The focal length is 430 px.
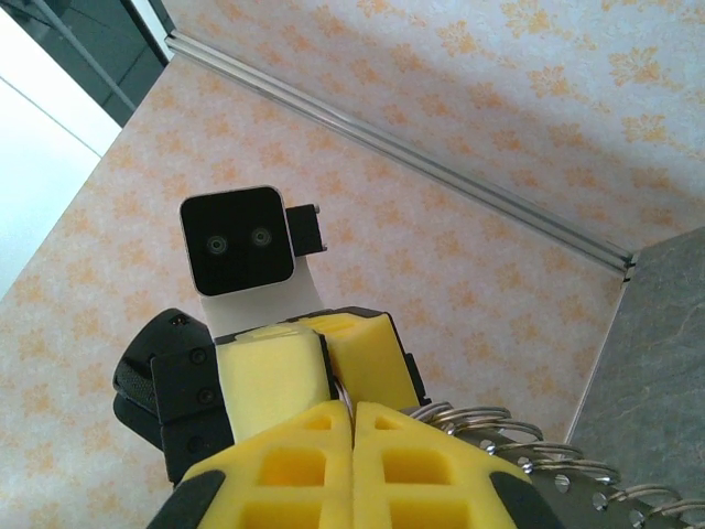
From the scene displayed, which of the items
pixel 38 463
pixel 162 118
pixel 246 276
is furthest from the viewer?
pixel 162 118

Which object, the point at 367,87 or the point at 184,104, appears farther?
the point at 184,104

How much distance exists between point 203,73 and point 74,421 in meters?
0.67

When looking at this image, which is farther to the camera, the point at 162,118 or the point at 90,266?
the point at 162,118

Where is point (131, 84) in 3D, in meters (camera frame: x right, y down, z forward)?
(-1.530, -1.199, 2.898)

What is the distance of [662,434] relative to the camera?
0.47 metres

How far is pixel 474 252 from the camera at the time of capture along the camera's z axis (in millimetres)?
783

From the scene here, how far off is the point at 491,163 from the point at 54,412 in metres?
0.84

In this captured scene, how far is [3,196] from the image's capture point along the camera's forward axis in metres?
1.86

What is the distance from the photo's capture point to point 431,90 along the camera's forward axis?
2.084 feet

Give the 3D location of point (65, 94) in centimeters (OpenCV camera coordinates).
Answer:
(-133.8, -76.5, 195.8)

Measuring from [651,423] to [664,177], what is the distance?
1.017 ft

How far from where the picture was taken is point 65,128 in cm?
202.6

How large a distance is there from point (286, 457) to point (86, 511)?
0.83 metres

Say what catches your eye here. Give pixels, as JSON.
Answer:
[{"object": "keyring", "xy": [485, 422]}]

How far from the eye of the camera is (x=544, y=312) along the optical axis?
76.3 centimetres

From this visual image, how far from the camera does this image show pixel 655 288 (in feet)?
2.01

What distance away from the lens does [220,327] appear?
0.18 metres
